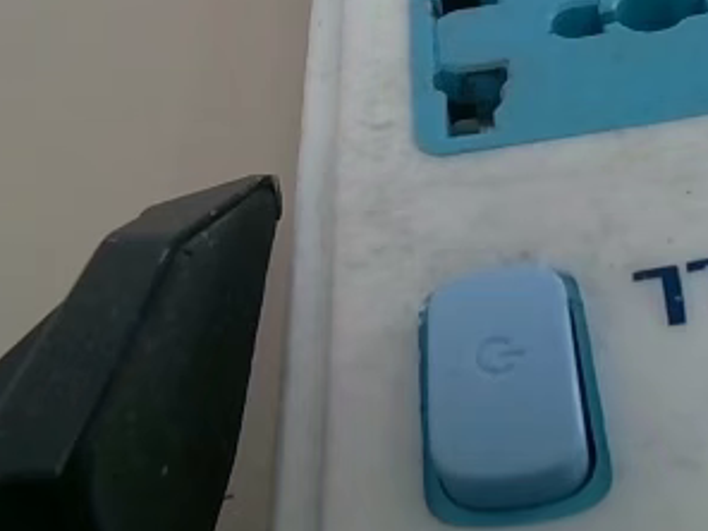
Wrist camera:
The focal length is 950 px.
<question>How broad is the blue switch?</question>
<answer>It's about 12 mm across.</answer>
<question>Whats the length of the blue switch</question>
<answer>It comes to about 18 mm.</answer>
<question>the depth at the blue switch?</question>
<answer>Depth: 68 mm.</answer>
